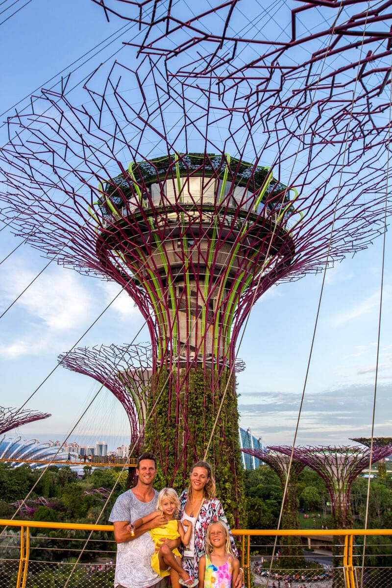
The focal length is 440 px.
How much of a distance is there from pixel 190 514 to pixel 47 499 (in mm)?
30382

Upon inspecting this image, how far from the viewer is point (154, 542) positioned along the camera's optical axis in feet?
10.9

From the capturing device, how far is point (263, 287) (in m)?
15.4

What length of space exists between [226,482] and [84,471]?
4791 centimetres

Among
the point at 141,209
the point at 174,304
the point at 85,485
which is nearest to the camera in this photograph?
the point at 141,209

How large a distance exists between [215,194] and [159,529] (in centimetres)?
1020

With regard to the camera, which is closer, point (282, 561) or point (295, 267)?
point (295, 267)

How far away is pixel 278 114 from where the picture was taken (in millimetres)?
9461

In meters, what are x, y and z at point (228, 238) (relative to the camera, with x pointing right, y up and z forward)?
(1.15, 1.97, 15.60)

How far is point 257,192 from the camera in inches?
483

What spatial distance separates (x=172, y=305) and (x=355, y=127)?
7484mm

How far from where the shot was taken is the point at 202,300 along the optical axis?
1417cm

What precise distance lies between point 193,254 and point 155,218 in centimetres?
327

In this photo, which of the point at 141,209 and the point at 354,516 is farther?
the point at 354,516

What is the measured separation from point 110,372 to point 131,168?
955cm

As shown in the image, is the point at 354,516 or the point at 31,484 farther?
the point at 31,484

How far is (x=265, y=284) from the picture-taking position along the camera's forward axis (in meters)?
15.4

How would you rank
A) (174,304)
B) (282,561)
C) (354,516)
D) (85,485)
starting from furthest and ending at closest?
(85,485) > (354,516) > (282,561) > (174,304)

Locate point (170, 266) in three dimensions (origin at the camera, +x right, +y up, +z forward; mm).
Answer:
(-841, 905, 14430)

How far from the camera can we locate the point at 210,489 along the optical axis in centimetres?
362

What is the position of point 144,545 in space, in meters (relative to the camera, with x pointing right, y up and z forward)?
(-0.38, -1.88, 3.31)

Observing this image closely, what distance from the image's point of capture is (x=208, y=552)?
3316mm

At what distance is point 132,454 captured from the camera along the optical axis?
23.6 meters
